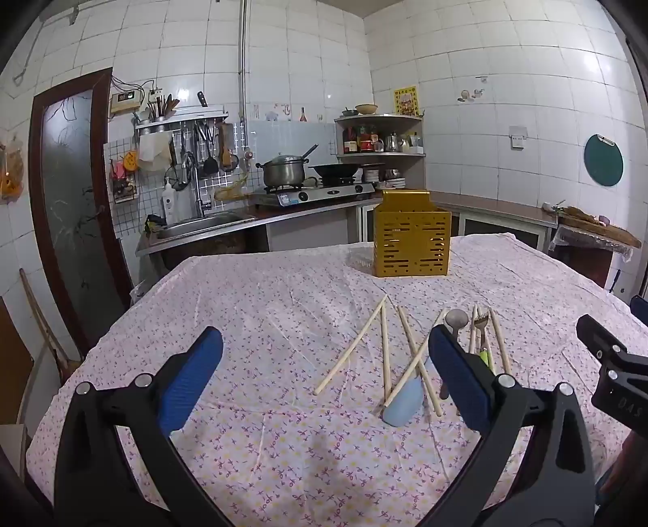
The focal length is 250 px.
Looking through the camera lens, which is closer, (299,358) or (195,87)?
(299,358)

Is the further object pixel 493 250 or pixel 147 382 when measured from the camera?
pixel 493 250

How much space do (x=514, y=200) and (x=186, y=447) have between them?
6.554 feet

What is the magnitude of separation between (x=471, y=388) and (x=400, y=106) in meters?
2.37

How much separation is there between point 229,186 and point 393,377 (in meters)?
1.51

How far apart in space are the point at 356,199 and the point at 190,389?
1.48 meters

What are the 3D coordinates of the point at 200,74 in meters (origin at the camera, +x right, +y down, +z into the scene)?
(-0.797, -1.184, 1.140)

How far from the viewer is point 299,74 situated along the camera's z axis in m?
1.55

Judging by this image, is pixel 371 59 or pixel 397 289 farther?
pixel 371 59

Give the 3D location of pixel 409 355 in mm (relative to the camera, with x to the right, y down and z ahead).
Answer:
(102, 116, 272)

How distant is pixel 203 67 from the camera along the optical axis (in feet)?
3.71

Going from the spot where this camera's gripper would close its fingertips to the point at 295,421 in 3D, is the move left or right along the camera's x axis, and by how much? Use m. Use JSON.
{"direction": "left", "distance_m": 0.026}

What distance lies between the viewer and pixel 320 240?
1417 mm

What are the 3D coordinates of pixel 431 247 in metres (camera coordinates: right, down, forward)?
(0.208, -0.023, 0.454)

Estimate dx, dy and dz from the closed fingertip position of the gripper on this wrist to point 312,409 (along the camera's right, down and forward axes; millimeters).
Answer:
(-10, 110, 79)

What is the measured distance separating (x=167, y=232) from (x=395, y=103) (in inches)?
81.71

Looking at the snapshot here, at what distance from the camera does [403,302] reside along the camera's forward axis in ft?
1.27

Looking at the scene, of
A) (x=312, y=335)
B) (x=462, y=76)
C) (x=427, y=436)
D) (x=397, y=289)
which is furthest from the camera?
(x=462, y=76)

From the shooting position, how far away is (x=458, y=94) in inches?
55.70

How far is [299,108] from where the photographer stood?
5.412 ft

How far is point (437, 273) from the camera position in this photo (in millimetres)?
469

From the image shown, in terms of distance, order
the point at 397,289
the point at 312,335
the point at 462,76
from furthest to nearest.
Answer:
the point at 462,76
the point at 397,289
the point at 312,335

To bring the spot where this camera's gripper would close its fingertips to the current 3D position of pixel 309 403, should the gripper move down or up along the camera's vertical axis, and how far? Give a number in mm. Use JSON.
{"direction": "down", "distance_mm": 108}

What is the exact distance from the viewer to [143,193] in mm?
1170

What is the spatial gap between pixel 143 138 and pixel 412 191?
1.33 metres

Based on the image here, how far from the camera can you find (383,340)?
0.30 metres

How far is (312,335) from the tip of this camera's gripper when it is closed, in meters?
0.21
